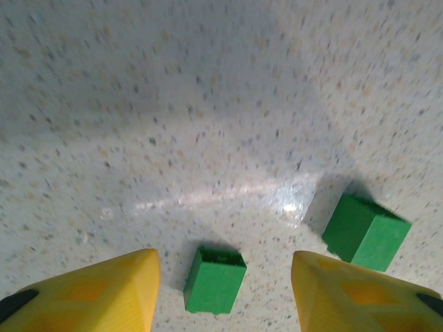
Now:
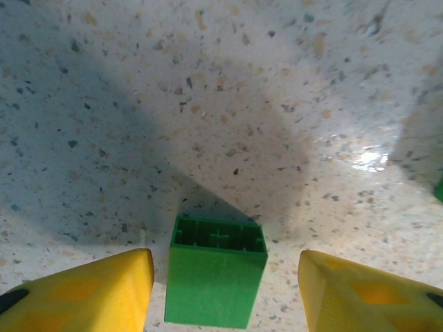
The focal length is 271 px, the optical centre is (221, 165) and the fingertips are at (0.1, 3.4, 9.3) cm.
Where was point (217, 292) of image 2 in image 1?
[218, 290]
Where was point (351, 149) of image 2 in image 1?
[286, 216]
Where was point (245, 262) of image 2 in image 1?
[236, 272]
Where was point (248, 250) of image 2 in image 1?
[238, 265]
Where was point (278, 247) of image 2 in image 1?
[248, 266]
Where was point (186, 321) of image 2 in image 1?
[198, 309]
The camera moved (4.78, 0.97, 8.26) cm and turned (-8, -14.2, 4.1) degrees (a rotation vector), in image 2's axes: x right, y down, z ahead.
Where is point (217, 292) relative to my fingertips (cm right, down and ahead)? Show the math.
In image 1: (218, 290)
Lens distortion: small
Without the rotation = (218, 290) rotated by (8, 14.2, -4.1) degrees = (292, 247)
Disparity in x = 292 - 217 = 75 px
Pixels from centre = 292 - 221 = 71 px
Depth = (focal length * move right - pixels from centre * move ahead) / disparity = (271 * 4.78 - 71 * 8.26) / 75 = (1295.38 - 586.46) / 75 = 708.92 / 75 = 9.5 cm
Right of the camera = (x - centre x) * depth / focal length = (217 - 221) * 9.5 / 271 = -0.1 cm
Down from the camera = (y - centre y) * depth / focal length = (292 - 165) * 9.5 / 271 = 4.5 cm
Offset = (right, down, depth) - fingertips = (-0.1, 4.5, 9.5) - (0.1, 3.4, 9.3) = (-0.2, 1.1, 0.2) cm
Between the fingers? maybe
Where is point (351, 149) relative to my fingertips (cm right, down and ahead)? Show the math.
In image 1: (286, 216)
Lens distortion: small
Without the rotation = (286, 216) rotated by (8, 14.2, -4.1) degrees = (364, 173)
Disparity in y = 173 - 149 = 24 px
Pixels from centre = 173 - 165 = 8 px
Depth = (focal length * move down - pixels from centre * move ahead) / disparity = (271 * 0.97 - 8 * 8.26) / 24 = (262.87 - 66.08) / 24 = 196.79 / 24 = 8.2 cm
Right of the camera = (x - centre x) * depth / focal length = (351 - 221) * 8.2 / 271 = 3.9 cm
Down from the camera = (y - centre y) * depth / focal length = (149 - 165) * 8.2 / 271 = -0.5 cm
Offset = (right, down, depth) - fingertips = (3.9, -0.5, 8.2) - (0.1, 3.4, 9.3) = (3.8, -3.9, -1.1) cm
Between the fingers? no
